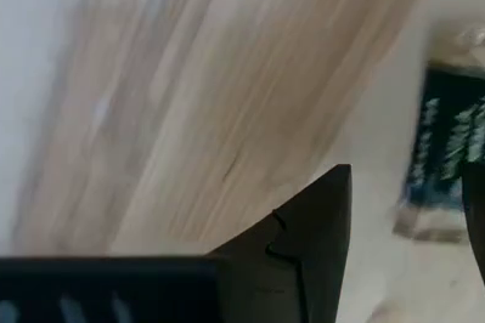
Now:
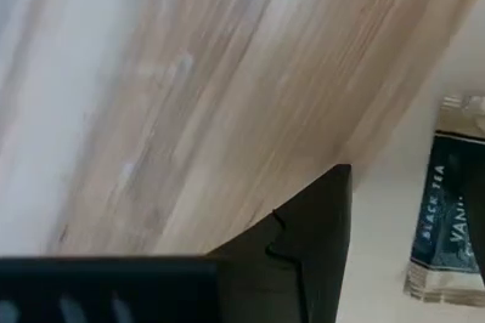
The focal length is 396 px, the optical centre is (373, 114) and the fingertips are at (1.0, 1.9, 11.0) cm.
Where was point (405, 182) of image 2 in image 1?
[396, 113]
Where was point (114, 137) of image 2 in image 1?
[84, 75]
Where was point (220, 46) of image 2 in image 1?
out of view
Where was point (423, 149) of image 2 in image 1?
[415, 78]
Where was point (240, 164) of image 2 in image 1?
[220, 103]
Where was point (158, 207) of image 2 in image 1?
[136, 150]
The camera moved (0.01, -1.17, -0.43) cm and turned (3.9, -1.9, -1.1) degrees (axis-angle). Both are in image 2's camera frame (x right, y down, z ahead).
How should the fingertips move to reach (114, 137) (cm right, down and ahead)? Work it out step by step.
Same point in image 1: (84, 75)
Lens distortion: small
With the camera's turn undone = (84, 75) rotated by (-3.9, 1.9, 1.1) degrees = (105, 97)
Disparity in y = 97 − 137 = -40 px
Pixels from centre = 97 − 114 = -17 px
Depth = (focal length × move down − pixels from centre × move ahead) ÷ disparity = (396 × (-1.17) − (-17) × (-0.43)) ÷ (-40) = (-463.32 − 7.31) ÷ (-40) = -470.63 ÷ (-40) = 11.8 cm
Right of the camera = (x − centre x) × depth ÷ focal length = (114 − 373) × 11.8 ÷ 396 = -7.7 cm
Down from the camera = (y − centre y) × depth ÷ focal length = (137 − 114) × 11.8 ÷ 396 = 0.7 cm
From the fingertips = (right, down, depth) − fingertips = (-7.7, 0.7, 11.8) − (1.0, 1.9, 11.0) = (-8.7, -1.2, 0.8) cm
If I closed now, would that point be between the fingertips? no
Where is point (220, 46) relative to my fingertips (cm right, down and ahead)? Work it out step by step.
Same point in image 1: out of view, so can't triangulate
Depth by eye ≈ 10.9 cm
Right of the camera = (x − centre x) × depth ÷ focal length = (220 − 373) × 10.9 ÷ 396 = -4.2 cm
Down from the camera = (y − centre y) × depth ÷ focal length = (46 − 114) × 10.9 ÷ 396 = -1.9 cm
From the fingertips = (right, down, depth) − fingertips = (-4.2, -1.9, 10.9) − (1.0, 1.9, 11.0) = (-5.2, -3.8, -0.1) cm
If I closed now, would that point be between the fingertips? no
